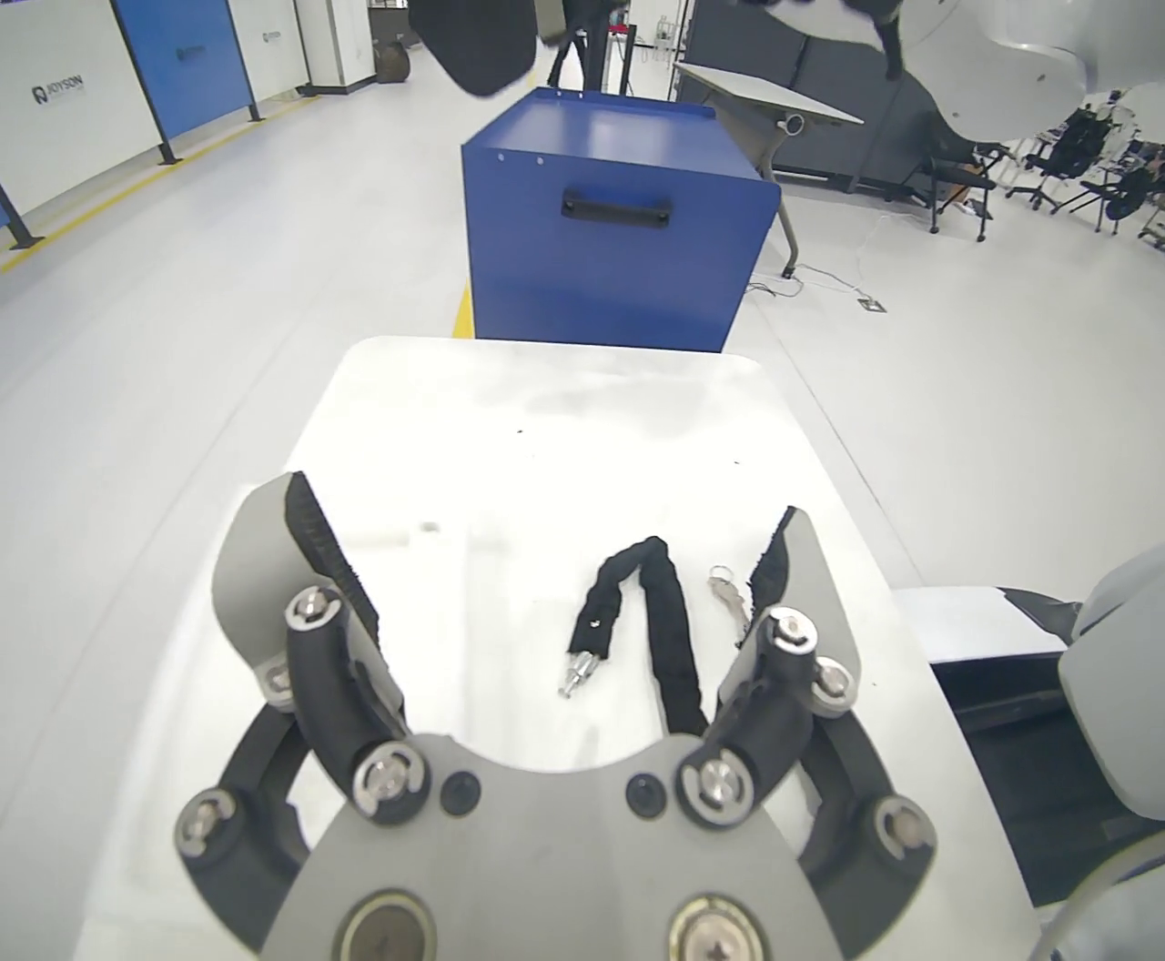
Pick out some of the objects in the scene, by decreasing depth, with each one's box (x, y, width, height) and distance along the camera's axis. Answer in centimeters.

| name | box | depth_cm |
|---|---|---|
| white partition panel | [296, 0, 45, 87] | 448.2 |
| white partition panel | [331, 0, 44, 86] | 443.3 |
| white partition panel | [228, 0, 80, 101] | 372.6 |
| black office chair | [886, 111, 117, 131] | 323.4 |
| white folding table | [676, 63, 188, 215] | 188.5 |
| blue metal cabinet | [462, 89, 318, 262] | 54.5 |
| white folding table | [76, 338, 962, 623] | 44.2 |
| metal key | [708, 565, 41, 82] | 39.2 |

